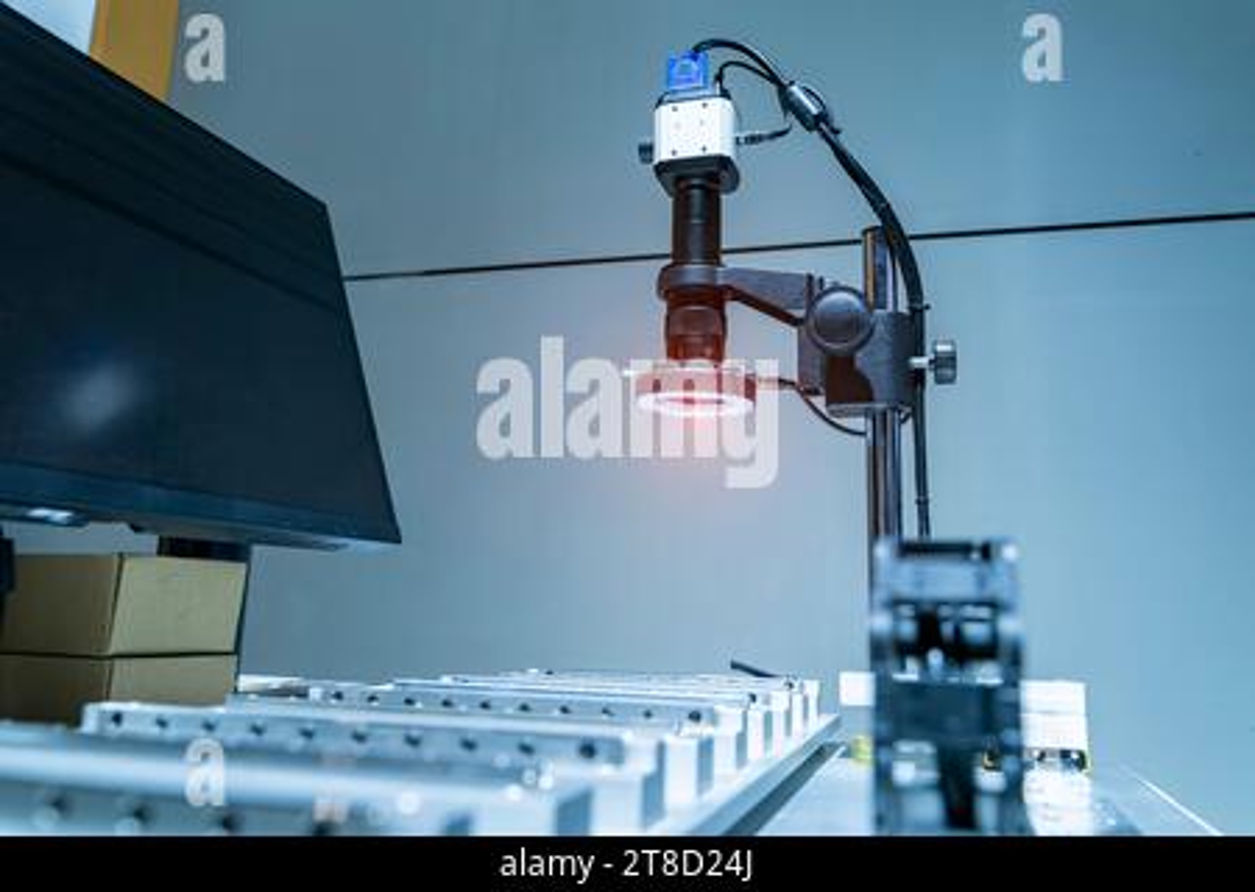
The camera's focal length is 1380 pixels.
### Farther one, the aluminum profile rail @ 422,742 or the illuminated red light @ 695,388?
The illuminated red light lies farther out.

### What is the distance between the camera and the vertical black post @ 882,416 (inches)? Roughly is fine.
It's roughly 38 inches from the lens.

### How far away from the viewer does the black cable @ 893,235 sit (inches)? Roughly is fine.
Depth: 38 inches.

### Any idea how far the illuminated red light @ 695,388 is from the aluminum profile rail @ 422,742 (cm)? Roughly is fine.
Estimated: 40 centimeters.

